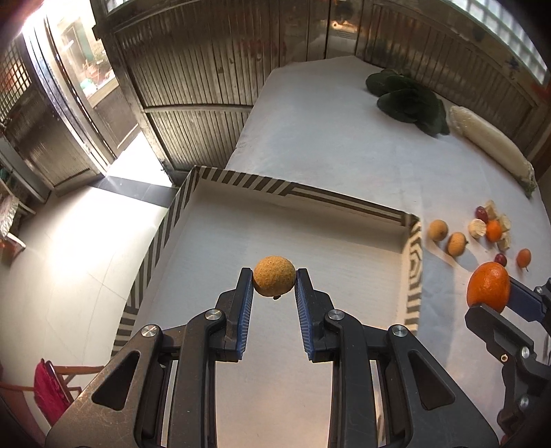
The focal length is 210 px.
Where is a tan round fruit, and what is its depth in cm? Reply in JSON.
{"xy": [274, 274], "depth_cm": 11.1}
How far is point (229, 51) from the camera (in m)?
0.460
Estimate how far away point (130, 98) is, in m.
0.660
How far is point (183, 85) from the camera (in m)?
0.601
